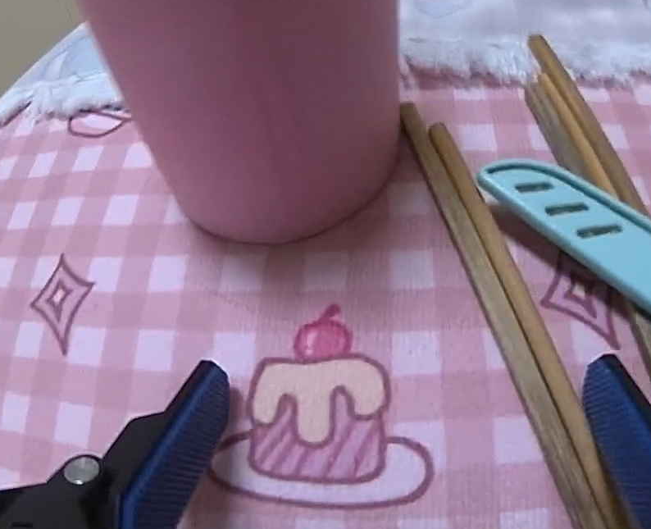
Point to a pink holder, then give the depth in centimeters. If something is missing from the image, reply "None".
x=244, y=33, 8.6 centimetres

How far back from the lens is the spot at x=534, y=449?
11.0 centimetres

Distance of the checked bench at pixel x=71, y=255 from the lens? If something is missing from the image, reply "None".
15.8 centimetres

